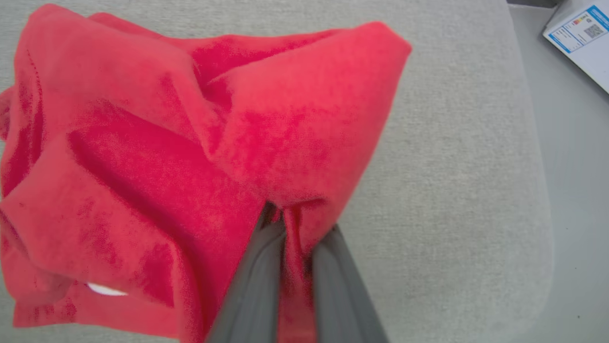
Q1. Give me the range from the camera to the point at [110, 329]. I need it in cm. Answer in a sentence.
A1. The point at [110, 329] lies at roughly 16.0cm from the camera.

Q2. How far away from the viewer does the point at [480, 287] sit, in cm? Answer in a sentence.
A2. In camera coordinates, the point at [480, 287] has a depth of 19.6cm.

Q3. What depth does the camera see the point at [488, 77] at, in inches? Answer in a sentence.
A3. Relative to the camera, the point at [488, 77] sits at a depth of 8.8in.

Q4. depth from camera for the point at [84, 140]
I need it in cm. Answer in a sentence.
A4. The distance between the lens and the point at [84, 140] is 13.4cm.

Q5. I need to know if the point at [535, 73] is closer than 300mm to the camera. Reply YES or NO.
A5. NO

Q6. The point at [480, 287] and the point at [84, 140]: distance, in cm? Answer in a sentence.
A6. Taking depth into account, the point at [480, 287] and the point at [84, 140] are 25.9cm apart.

